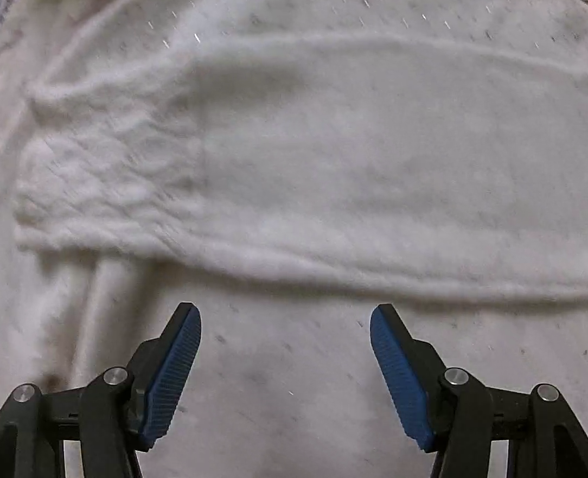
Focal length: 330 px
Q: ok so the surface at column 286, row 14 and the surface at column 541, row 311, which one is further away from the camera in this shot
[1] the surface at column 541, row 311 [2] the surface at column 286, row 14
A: [2]
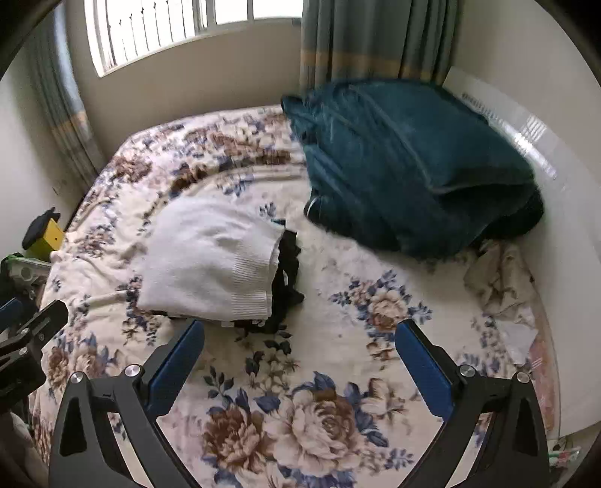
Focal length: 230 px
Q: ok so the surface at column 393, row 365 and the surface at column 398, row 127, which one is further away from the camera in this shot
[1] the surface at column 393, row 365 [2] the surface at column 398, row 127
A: [2]
